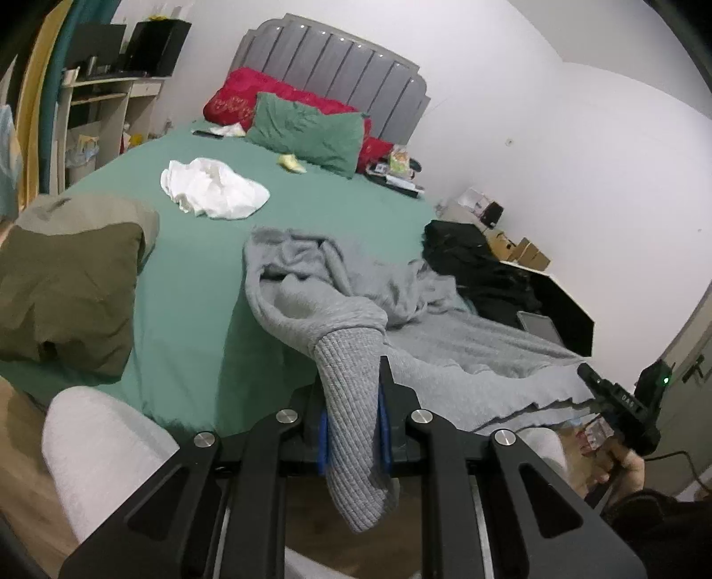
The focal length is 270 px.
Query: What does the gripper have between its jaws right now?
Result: It is holding part of a grey knitted garment, with a ribbed section between its jaws.
Query: Less than 90 centimetres between the lens and point (420, 121)?
Result: no
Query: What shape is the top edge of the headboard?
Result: The top edge of the headboard is gently curved, like a shallow arch.
Query: How distant is the bed at (192, 285) from point (373, 113)? Use centimetres. A rough figure will do. Spell it out.
Result: one hundred eighty-three centimetres
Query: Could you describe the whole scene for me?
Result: This is a bedroom with a large bed covered in a green sheet, with red and green pillows near a grey headboard. Several pieces of fabric are lying on the bed, and a black gripper in the foreground is handling a grey knitted one. There is a desk with dark equipment on the left, and a person's hand holds another gripper device on the right.
Query: Camera-to-bed at (192, 285) range? Use centimetres. A rough figure will do. Spell it out.
Result: thirty-nine centimetres
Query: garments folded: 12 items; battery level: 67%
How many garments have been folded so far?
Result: 12 items have been folded so far.
